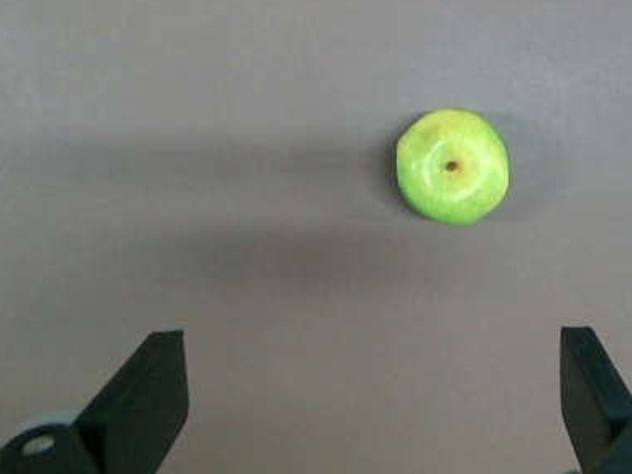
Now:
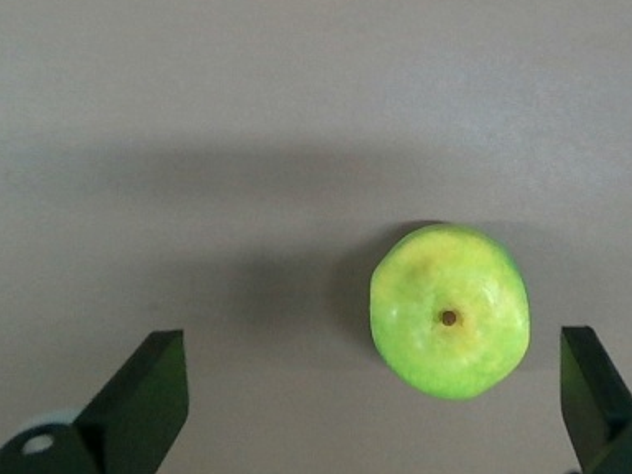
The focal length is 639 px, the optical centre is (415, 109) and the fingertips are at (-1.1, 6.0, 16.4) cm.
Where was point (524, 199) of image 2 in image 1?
[508, 95]
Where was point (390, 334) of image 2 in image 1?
[410, 176]
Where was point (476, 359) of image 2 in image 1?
[470, 193]
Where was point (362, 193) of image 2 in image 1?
[388, 91]
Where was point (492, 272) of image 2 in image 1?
[482, 134]
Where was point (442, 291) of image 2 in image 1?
[447, 147]
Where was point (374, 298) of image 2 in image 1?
[399, 153]
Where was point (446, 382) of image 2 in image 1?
[450, 208]
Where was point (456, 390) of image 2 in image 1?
[457, 215]
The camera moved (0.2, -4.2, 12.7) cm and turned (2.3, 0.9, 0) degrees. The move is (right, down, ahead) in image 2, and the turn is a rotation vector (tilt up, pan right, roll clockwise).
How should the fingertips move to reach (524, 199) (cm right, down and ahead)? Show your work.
Match in image 1: (508, 95)
Lens distortion: small
Corrected for the turn = (508, 95) rotated by (-2.3, -0.9, 0) degrees = (498, 121)
Parallax in y = 121 - 199 = -78 px
Pixels from centre = 121 - 109 = 12 px
Depth = (focal length * move down - pixels from centre * move ahead) / parallax = (639 * (-4.2) - 12 * 12.7) / (-78) = (-2683.8 - 152.4) / (-78) = -2836.2 / (-78) = 36.4 cm
Right of the camera = (x - centre x) * depth / focal length = (524 - 415) * 36.4 / 639 = 6.2 cm
Down from the camera = (y - centre y) * depth / focal length = (199 - 109) * 36.4 / 639 = 5.1 cm
Offset = (right, down, depth) - fingertips = (6.2, 5.1, 36.4) - (-1.1, 6.0, 16.4) = (7.3, -0.9, 20.0) cm
Would closing now pinch that exact spot? no
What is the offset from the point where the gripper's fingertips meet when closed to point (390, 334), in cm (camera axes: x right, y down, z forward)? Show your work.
Match in image 1: (410, 176)
Lens distortion: small
Corrected for the turn = (410, 176) rotated by (-2.3, -0.9, 0) degrees = (400, 202)
Parallax in y = 202 - 334 = -132 px
Pixels from centre = 202 - 109 = 93 px
Depth = (focal length * move down - pixels from centre * move ahead) / parallax = (639 * (-4.2) - 93 * 12.7) / (-132) = (-2683.8 - 1181.1) / (-132) = -3864.9 / (-132) = 29.3 cm
Right of the camera = (x - centre x) * depth / focal length = (390 - 415) * 29.3 / 639 = -1.1 cm
Down from the camera = (y - centre y) * depth / focal length = (334 - 109) * 29.3 / 639 = 10.3 cm
Offset = (right, down, depth) - fingertips = (-1.1, 10.3, 29.3) - (-1.1, 6.0, 16.4) = (0.0, 4.3, 12.9) cm
Would closing now pinch that exact spot? no
